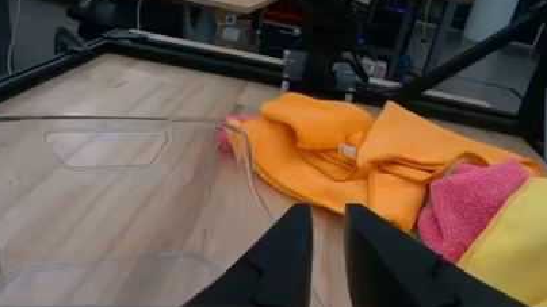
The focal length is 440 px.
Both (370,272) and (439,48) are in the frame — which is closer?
(370,272)

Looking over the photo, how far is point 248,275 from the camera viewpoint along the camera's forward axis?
0.07 metres

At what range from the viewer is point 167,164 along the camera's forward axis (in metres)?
0.46

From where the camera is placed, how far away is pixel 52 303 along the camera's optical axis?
0.915 ft

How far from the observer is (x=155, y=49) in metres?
0.77

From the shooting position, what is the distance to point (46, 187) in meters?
0.39

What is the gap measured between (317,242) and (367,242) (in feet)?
0.99

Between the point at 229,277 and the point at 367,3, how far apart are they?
0.50 m

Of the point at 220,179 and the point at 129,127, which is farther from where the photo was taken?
the point at 129,127

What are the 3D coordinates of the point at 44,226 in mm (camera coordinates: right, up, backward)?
(-175, -56, -342)

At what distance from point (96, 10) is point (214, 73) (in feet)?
7.12

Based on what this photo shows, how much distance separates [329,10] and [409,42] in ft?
9.63

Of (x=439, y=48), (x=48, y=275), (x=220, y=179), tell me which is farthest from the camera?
(x=439, y=48)

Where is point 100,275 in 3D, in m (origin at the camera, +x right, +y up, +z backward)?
(-0.118, -0.084, -0.307)

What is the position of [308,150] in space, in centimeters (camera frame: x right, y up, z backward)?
(3.9, 0.3, -48.9)

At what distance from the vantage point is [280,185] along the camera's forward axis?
0.44 m

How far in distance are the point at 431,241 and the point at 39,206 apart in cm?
32.0

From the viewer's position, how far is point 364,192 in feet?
1.37

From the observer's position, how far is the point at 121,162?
1.450 feet

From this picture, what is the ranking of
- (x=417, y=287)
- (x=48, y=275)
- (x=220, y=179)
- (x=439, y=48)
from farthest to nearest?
(x=439, y=48)
(x=220, y=179)
(x=48, y=275)
(x=417, y=287)

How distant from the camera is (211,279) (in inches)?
12.55

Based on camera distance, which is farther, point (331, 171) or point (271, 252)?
point (331, 171)
